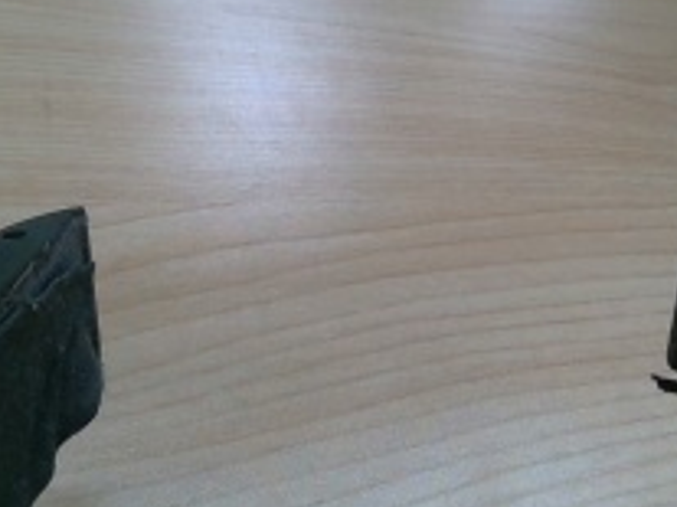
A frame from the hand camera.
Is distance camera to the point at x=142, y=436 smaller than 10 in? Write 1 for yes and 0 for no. 1
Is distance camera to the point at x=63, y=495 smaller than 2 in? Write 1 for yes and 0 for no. 0
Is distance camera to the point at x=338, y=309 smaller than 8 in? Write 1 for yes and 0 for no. 1
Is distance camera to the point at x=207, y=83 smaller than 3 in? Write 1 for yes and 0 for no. 0
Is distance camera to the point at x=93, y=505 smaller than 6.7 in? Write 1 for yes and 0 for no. 1
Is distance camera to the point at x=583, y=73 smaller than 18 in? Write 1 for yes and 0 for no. 1
